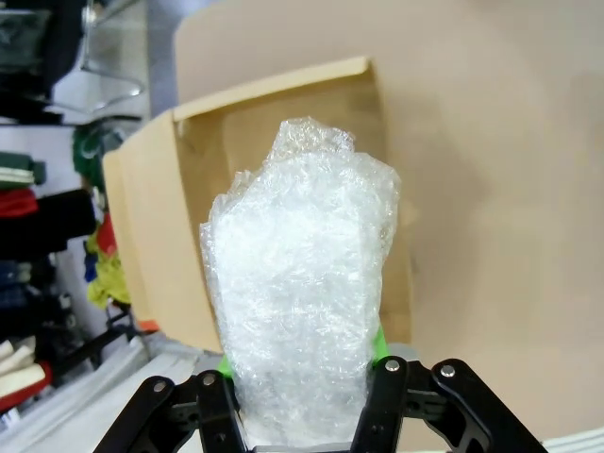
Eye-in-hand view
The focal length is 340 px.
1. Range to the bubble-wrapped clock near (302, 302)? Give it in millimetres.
103 mm
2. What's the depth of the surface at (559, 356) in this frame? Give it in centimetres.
29.9 cm
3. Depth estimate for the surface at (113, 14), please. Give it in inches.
55.6 in
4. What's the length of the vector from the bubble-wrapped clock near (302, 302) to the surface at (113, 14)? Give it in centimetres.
208.2 cm
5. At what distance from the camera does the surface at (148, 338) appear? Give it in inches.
66.4 in
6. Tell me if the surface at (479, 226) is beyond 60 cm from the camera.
No
